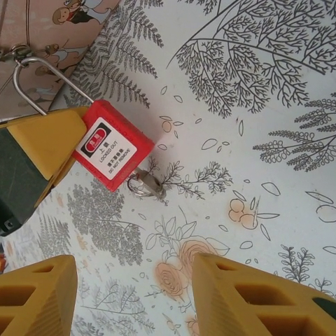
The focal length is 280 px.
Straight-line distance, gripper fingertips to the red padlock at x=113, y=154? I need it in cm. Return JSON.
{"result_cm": 8.5}
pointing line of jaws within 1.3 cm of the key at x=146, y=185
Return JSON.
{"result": false}
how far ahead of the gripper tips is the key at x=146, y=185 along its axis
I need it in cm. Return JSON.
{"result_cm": 9.9}
